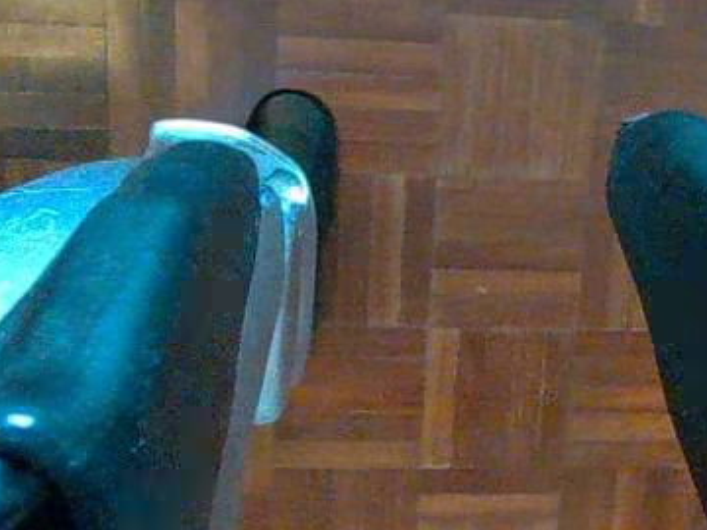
Tell me how far into the scene the surface at column 429, row 42 sits, measured from the camera. I need it in inches. Leave out the unit. 24.7
How far are the surface at column 368, row 83 and the surface at column 568, row 281 from each other, in inches? Leave out the unit. 9.6
What is the true 3D distance from the surface at column 474, row 122 to the surface at column 429, row 42, in inches? Leave out the unit. 3.0
The surface at column 136, row 14 and the surface at column 688, row 448: distance, in inches? Leave out the unit. 24.2
Estimate depth: the surface at column 688, row 448. I need it in inches. Leave out the unit. 3.1
What's the z-distance of the surface at column 368, row 83 from the camera, in inches? Leave out the unit. 24.8
The surface at column 474, row 122 — depth, in inches? Leave out the unit. 25.3
Camera distance of the surface at column 568, row 281, in inches? Leave out the unit. 26.8
